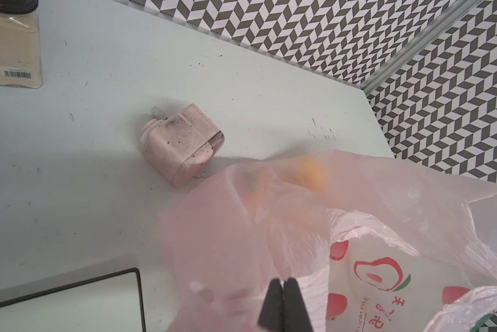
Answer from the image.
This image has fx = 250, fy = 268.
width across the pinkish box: 8.9 cm
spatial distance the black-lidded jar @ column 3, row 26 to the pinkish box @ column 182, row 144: 17.7 cm
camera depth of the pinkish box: 30.1 cm
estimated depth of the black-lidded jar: 22.2 cm
